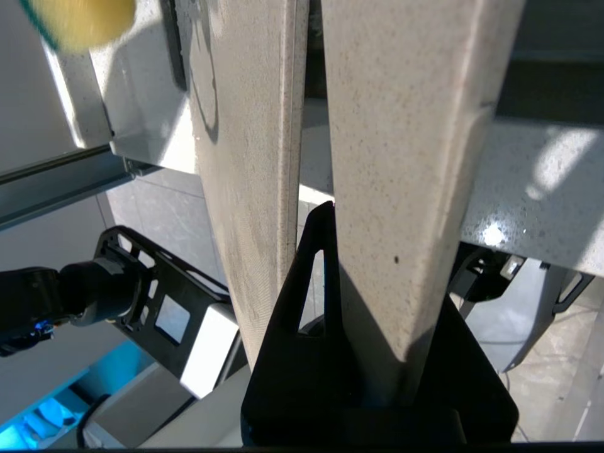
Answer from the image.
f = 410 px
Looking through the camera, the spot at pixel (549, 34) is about 39.7 cm away.
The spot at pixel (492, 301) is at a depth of 100.7 cm.
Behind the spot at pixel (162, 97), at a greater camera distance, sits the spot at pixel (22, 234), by 154.4 cm.
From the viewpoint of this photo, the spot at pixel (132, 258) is 60.1 cm away.
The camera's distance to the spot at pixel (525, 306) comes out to 94.7 cm.
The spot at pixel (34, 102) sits 50.9 cm from the camera.
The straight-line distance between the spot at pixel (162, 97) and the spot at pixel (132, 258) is 24.7 cm.
